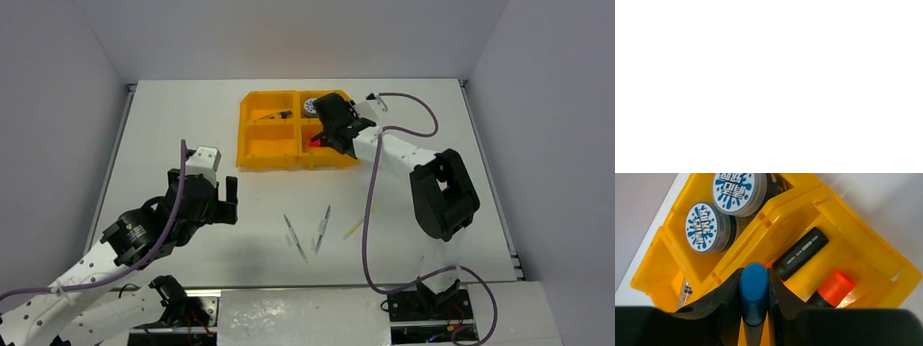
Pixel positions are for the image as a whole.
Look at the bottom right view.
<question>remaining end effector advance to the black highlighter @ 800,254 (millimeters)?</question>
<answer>around 63 millimeters</answer>
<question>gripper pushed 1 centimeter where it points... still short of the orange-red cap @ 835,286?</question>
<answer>yes</answer>
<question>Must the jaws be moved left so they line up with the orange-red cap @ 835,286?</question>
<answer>no</answer>
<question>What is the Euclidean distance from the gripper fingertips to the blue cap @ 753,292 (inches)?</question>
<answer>around 1.4 inches</answer>
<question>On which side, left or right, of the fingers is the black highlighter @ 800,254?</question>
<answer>right</answer>
